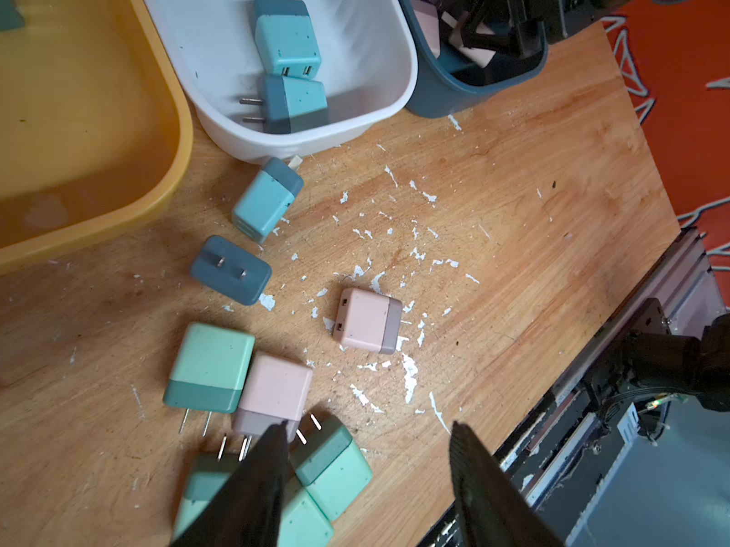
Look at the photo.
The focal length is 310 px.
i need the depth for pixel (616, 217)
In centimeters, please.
43.3 cm
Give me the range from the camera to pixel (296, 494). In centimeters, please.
20.4 cm
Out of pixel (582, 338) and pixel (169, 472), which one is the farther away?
pixel (582, 338)
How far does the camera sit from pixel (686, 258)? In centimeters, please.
51.7 cm
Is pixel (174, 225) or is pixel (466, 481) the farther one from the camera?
pixel (174, 225)
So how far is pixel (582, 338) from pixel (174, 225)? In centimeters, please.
44.0 cm
